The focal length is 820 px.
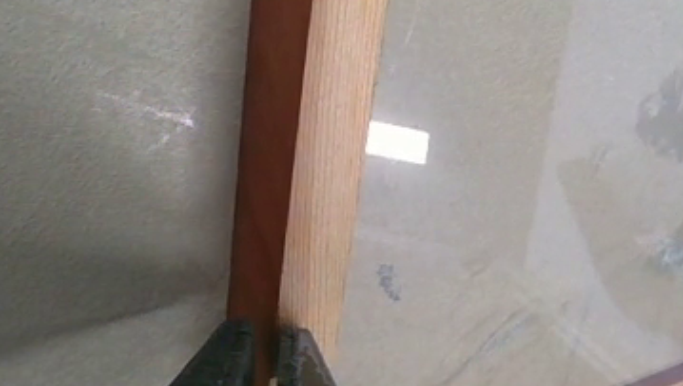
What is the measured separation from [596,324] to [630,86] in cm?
7.7

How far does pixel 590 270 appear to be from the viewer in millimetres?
228

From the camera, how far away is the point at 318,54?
128mm

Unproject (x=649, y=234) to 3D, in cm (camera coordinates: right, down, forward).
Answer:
(8.8, 1.2, 23.7)

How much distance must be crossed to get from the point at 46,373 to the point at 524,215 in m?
0.116

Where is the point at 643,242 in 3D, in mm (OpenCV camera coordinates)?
(86, 14, 236)

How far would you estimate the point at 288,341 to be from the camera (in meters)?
0.130

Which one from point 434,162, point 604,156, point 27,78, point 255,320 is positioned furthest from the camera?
point 604,156

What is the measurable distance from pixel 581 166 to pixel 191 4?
0.374 ft

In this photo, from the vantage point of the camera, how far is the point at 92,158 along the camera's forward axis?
0.133m

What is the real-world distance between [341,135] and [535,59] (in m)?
0.063

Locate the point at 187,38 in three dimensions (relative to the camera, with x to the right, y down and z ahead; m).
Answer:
(-0.025, -0.025, 0.133)

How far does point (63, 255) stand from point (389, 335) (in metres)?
0.084

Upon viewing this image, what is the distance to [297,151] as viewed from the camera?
0.133 metres

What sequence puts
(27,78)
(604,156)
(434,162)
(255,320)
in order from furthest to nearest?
(604,156) → (434,162) → (255,320) → (27,78)

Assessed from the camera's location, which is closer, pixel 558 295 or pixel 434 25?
pixel 434 25

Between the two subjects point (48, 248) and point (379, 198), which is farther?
point (379, 198)

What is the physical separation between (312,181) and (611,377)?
0.541ft

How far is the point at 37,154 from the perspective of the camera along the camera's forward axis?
0.418 ft

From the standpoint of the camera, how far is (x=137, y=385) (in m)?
0.159

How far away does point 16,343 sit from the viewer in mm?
140

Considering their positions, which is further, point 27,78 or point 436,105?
point 436,105

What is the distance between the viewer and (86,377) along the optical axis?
15.1 cm
